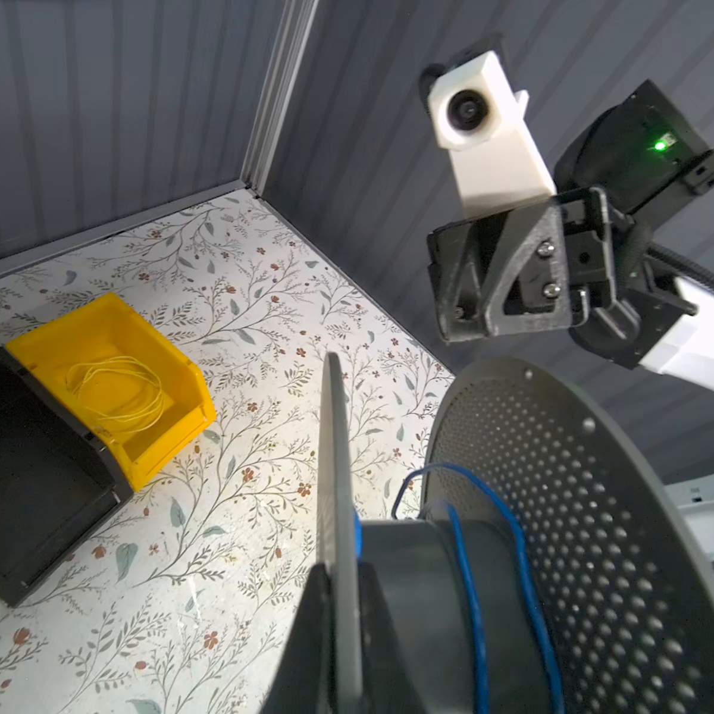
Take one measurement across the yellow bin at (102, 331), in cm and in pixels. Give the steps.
Actual span ≈ 18.3 cm
Edges: (64, 316), (183, 446)
Span in pixels = √((183 - 64)² + (446 - 316)²) = 176 px
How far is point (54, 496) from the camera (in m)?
0.404
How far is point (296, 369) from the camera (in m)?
0.623
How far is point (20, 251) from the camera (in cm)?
54.7
